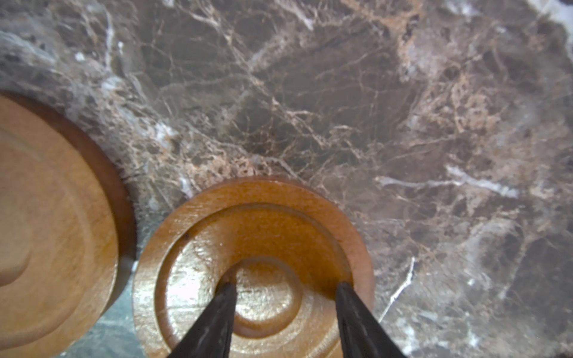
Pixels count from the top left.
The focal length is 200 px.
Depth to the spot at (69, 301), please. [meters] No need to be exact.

0.08

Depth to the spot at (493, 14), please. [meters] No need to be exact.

0.09

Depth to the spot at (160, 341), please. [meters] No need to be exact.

0.09

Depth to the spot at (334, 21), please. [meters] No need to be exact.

0.09

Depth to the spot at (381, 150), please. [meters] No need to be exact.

0.10

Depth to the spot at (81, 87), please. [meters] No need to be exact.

0.08

